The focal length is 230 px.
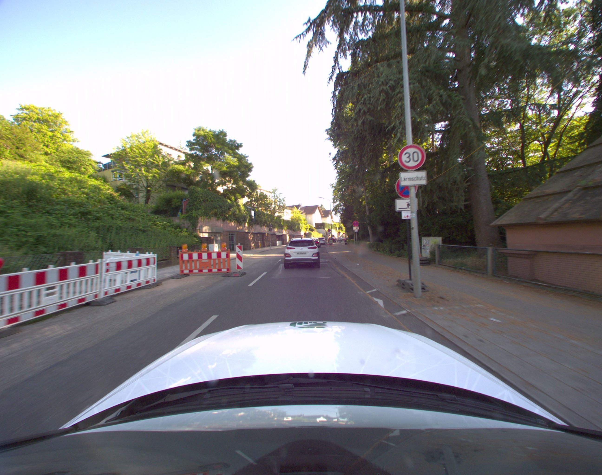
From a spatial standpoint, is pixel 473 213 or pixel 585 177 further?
pixel 473 213

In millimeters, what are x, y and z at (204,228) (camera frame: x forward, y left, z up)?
(20726, 9302, 684)

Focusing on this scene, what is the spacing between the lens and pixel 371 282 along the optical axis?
7.06 metres

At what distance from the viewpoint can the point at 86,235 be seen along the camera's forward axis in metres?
11.6

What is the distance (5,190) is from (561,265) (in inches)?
891

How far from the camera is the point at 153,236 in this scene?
13.6 m

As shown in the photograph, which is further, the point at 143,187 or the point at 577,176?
the point at 143,187

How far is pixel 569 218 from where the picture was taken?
535 cm

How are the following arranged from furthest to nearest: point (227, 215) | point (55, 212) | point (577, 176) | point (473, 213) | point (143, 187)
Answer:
1. point (143, 187)
2. point (227, 215)
3. point (55, 212)
4. point (473, 213)
5. point (577, 176)

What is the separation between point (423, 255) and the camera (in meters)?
10.6

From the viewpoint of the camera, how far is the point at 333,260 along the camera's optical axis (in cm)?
1462

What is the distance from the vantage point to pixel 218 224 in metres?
23.6

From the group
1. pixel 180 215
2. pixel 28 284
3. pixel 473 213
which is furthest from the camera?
pixel 180 215

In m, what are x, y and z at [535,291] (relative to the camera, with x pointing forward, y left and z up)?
(5.03, -5.14, -1.22)

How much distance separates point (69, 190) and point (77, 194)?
1.66 feet

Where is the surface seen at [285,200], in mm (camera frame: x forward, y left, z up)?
(51323, 4457, 8112)

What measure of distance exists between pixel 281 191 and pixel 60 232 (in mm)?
40011

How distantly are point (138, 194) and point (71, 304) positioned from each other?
26207 millimetres

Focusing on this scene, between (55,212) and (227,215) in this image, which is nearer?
(55,212)

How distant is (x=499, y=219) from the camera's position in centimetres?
734

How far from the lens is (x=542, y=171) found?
9629mm

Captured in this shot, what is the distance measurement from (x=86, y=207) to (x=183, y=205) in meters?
7.07

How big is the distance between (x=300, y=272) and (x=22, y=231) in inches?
464
